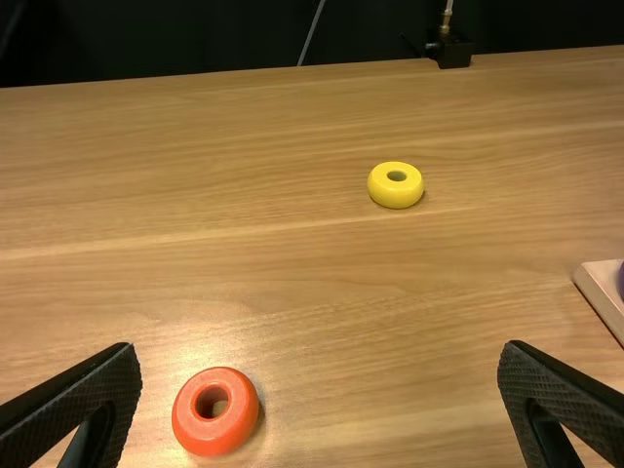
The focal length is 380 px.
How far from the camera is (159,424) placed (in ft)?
0.66

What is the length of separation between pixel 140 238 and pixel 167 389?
13.7 centimetres

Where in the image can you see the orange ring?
[216, 440]

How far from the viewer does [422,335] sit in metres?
0.24

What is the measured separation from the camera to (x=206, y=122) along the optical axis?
44.7cm

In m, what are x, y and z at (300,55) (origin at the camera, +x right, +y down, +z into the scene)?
(-0.023, -0.275, 0.590)

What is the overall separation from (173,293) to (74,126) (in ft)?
1.03

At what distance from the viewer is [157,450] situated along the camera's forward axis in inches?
7.53

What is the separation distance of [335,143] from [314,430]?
0.29 metres

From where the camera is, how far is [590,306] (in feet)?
0.81

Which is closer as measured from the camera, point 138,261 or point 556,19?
point 138,261

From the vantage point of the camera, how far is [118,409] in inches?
2.86

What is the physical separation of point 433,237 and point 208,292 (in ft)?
0.57

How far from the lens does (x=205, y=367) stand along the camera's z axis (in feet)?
0.73

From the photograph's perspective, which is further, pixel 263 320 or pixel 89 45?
pixel 89 45

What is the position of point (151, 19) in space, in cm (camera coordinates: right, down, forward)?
(-23.6, -30.7, 54.4)

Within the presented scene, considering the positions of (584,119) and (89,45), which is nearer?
(584,119)

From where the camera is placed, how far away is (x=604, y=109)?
1.473 feet
